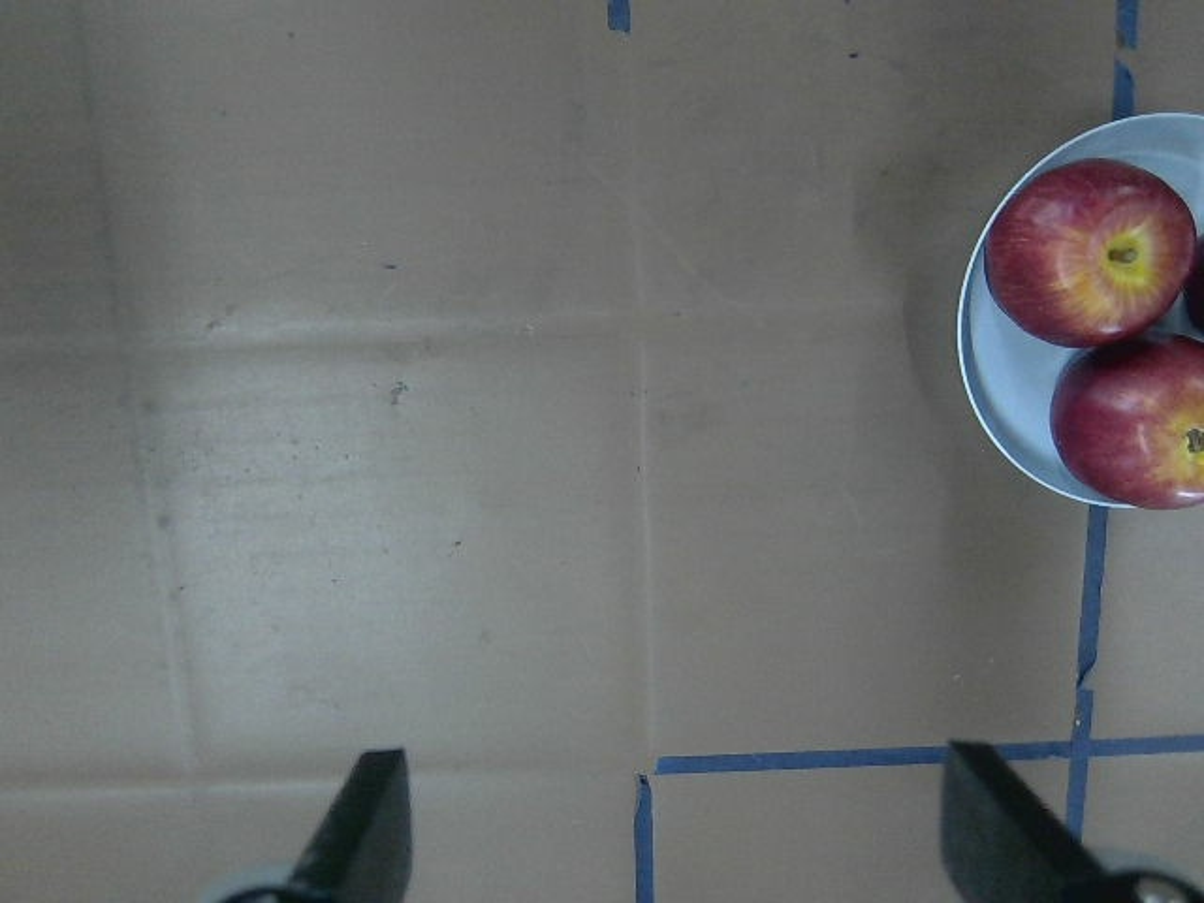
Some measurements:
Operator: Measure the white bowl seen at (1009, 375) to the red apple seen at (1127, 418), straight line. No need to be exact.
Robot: 0.06m
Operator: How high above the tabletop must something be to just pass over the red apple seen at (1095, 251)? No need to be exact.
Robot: 0.07m
